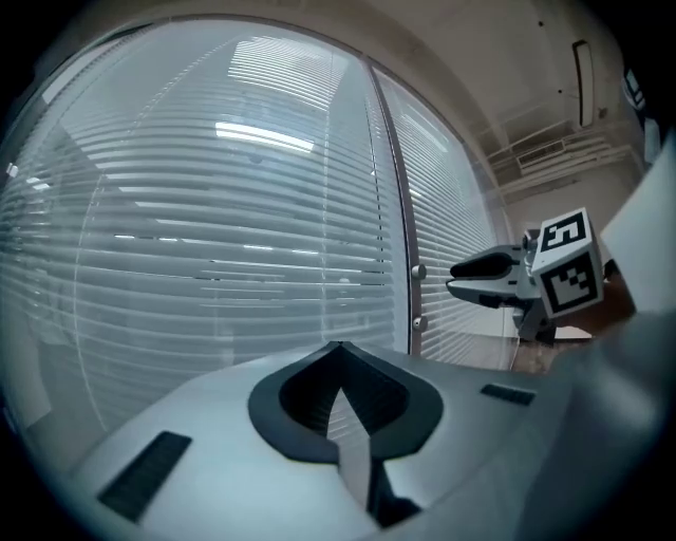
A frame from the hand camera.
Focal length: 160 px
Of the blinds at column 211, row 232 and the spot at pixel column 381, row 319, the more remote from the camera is the spot at pixel column 381, row 319.
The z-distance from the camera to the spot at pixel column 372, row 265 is 0.25 metres.
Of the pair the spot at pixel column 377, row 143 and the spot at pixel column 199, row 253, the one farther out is the spot at pixel column 377, row 143.
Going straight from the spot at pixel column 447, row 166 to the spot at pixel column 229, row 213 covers 0.79 metres.
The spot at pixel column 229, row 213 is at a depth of 0.16 metres.
